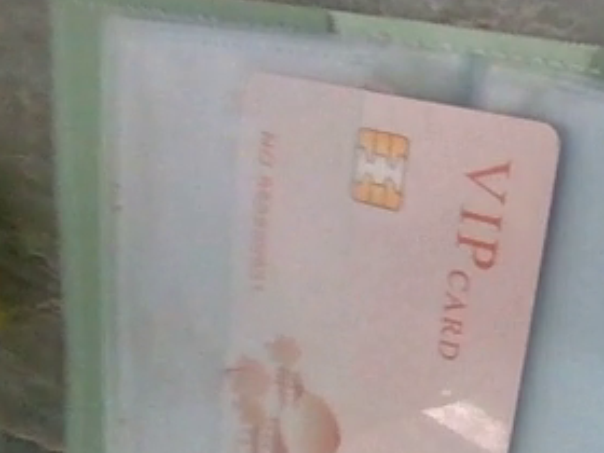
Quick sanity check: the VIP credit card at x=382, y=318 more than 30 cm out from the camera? No.
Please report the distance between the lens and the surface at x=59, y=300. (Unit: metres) 0.194 m.
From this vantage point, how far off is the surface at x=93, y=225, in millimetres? 183 mm.
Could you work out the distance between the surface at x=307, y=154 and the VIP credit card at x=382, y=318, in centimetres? Roughly 2.9 cm.
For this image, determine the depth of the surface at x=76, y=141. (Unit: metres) I'd estimate 0.182 m.
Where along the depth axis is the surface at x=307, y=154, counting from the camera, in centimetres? I'd estimate 13.8 cm.
